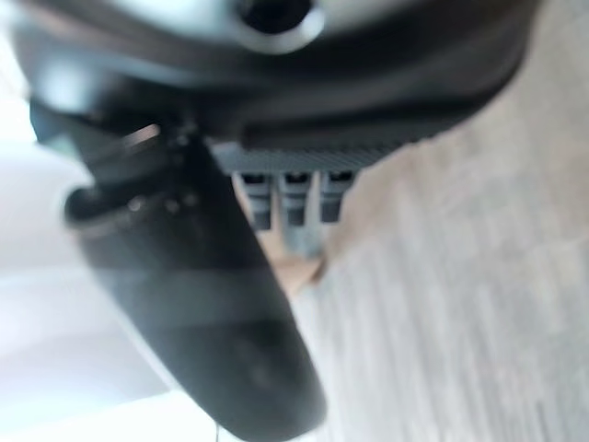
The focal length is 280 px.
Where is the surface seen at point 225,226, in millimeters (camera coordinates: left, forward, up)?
(16, 68, 1)

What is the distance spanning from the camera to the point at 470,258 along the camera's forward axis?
1.947ft

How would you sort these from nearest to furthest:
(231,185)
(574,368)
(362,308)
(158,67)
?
(158,67) → (231,185) → (574,368) → (362,308)

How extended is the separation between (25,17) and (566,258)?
2.185 feet

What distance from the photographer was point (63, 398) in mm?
1385

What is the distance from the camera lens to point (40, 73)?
0.053 metres

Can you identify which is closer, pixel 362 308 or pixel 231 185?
pixel 231 185

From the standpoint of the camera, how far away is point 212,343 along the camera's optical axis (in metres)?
0.069

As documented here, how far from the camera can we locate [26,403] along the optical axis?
1309 mm

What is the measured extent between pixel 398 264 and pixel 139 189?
766mm

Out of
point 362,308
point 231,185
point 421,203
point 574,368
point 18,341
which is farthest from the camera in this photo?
point 18,341

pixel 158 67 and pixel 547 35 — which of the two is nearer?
pixel 158 67

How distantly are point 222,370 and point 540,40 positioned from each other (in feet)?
2.318

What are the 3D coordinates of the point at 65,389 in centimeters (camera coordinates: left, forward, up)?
(114.2, 138.6, -79.6)

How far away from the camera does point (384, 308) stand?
0.798 meters

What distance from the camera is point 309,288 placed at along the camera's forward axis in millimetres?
1100

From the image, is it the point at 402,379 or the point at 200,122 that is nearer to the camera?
the point at 200,122

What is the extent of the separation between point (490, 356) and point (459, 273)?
177 millimetres

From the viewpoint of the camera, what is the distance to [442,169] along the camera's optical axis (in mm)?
633

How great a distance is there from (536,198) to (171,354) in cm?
64.1

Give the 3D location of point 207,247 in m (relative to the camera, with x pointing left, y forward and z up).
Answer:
(0.020, 0.064, -0.004)

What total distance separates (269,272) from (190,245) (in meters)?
0.026

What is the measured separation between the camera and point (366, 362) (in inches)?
34.31
